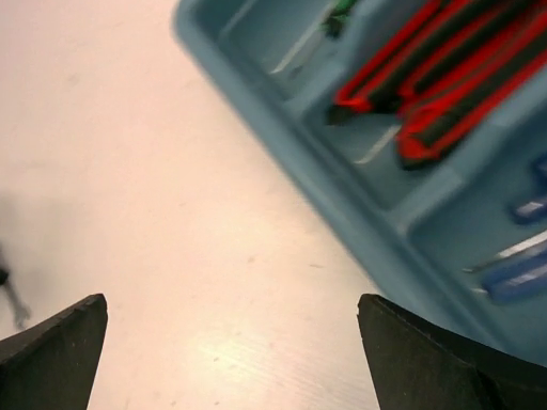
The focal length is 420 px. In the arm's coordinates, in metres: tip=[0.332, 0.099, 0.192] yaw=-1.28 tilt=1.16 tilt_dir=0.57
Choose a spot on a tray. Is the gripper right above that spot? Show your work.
Tray: pixel (209, 27)
Where the gripper would land: (375, 320)
Error right in the image ≈ -0.098 m
Error up in the image ≈ 0.247 m
Image right, in the arm's axes = (cos(yaw), sin(yaw)) = (cos(-1.28), sin(-1.28)) = (0.287, -0.958)
Image up, in the arm's axes = (-sin(yaw), cos(yaw)) = (0.958, 0.287)
Move = error right * image right + error up * image up = -0.098 * (0.287, -0.958) + 0.247 * (0.958, 0.287) = (0.208, 0.165) m
Goal = tip + move = (0.332, 0.099) + (0.208, 0.165) = (0.540, 0.264) m
Distance to move = sqrt(0.208^2 + 0.165^2) = 0.265 m
Lined up (within 0.02 m)? 0.265 >= 0.02, so no
